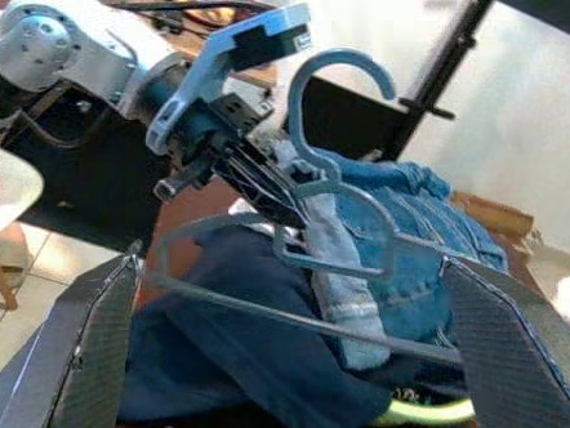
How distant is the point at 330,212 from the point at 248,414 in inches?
7.56

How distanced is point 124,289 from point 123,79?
28.0 cm

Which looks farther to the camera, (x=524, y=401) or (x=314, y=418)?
(x=314, y=418)

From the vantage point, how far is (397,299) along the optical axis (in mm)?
468

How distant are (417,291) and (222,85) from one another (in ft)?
0.863

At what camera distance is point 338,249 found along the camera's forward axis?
0.468 meters

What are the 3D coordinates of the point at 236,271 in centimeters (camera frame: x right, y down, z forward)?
(-4.4, 5.1, 46.2)

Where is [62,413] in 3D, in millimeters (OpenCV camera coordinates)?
(-30, 26, 68)

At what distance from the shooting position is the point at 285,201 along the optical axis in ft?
1.180

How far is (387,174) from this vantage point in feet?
1.988

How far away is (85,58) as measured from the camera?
1.094 feet

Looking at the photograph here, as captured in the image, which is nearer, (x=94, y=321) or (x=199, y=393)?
(x=94, y=321)

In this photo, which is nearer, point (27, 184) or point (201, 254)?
point (201, 254)

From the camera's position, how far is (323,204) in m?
0.498

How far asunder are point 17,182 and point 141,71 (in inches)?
29.44

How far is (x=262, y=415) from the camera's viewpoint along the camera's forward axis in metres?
0.432

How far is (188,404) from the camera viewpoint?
0.404 m
